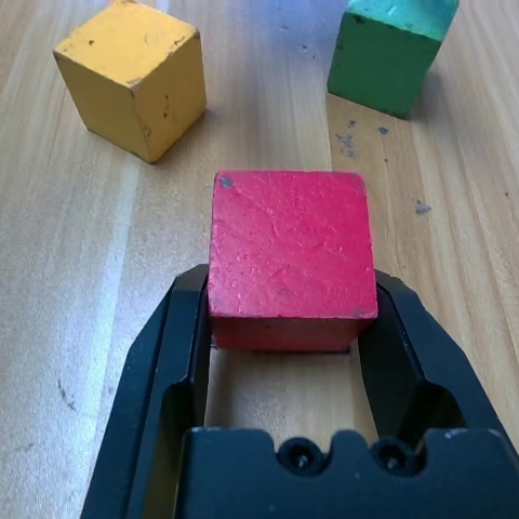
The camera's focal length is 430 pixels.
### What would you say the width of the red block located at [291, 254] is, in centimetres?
Approx. 3.8 centimetres.

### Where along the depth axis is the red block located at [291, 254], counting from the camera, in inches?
Approx. 4.0 inches.

